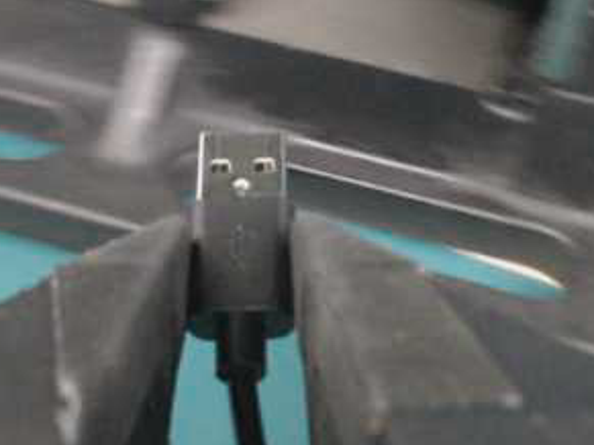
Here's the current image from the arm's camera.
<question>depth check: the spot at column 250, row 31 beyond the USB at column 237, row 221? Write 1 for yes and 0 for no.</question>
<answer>1</answer>
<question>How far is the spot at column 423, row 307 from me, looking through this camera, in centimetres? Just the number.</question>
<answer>11.0</answer>
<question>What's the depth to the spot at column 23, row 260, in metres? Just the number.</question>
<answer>0.225</answer>
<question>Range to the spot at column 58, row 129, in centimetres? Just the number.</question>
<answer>24.4</answer>
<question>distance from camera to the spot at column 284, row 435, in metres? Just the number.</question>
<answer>0.203</answer>
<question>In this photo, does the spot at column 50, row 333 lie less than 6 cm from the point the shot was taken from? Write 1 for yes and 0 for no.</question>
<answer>0</answer>
